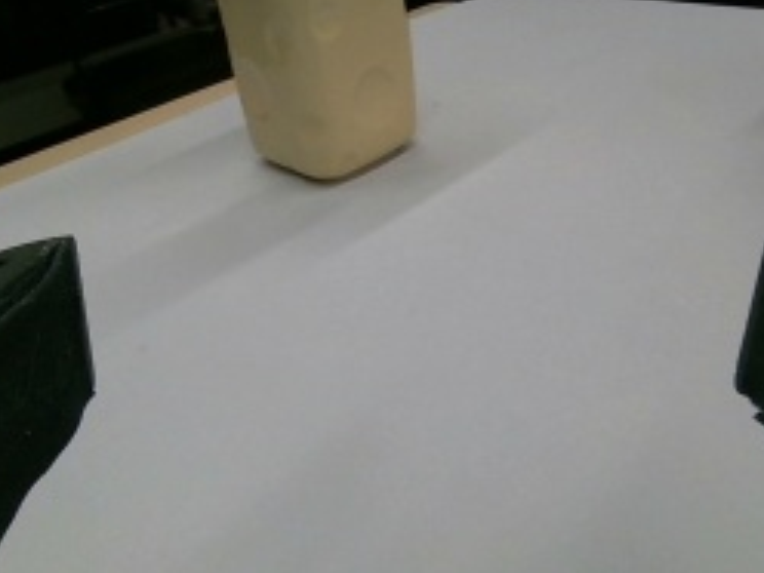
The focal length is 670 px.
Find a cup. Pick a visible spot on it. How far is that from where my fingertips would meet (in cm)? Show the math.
Where the fingertips would meet: at (426, 271), depth ≈ 11.2 cm
Cup: at (318, 56), depth ≈ 33.8 cm
Ahead = object depth - fingertip depth = 33.8 - 11.2 = 22.6 cm
Right of the fingertips ≈ -3.4 cm
Down from the fingertips ≈ -10.4 cm
Total distance = sqrt(ahead^2 + right^2 + down^2) = sqrt(22.6^2 + (-3.4)^2 + (-10.4)^2) = 25.1 cm
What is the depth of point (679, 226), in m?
0.31
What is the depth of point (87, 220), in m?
0.38
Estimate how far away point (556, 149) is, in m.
0.38
